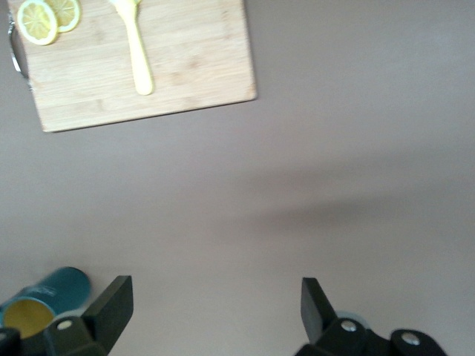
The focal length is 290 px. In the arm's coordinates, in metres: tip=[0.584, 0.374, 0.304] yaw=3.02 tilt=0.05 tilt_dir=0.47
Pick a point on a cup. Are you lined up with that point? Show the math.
Cup: pixel (63, 291)
Where the gripper would land: (238, 189)
Error right in the image ~ -0.271 m
Error up in the image ~ -0.150 m
Image right, in the arm's axes = (cos(yaw), sin(yaw)) = (cos(3.02), sin(3.02)) = (-0.993, 0.121)
Image up, in the arm's axes = (-sin(yaw), cos(yaw)) = (-0.121, -0.993)
Move = error right * image right + error up * image up = -0.271 * (-0.993, 0.121) + (-0.150) * (-0.121, -0.993) = (0.287, 0.116) m
New position = tip + move = (0.584, 0.374) + (0.287, 0.116) = (0.871, 0.490) m
Length of the move = sqrt(0.287**2 + 0.116**2) = 0.310 m
Lined up (within 0.02 m)? 0.310 >= 0.02, so no
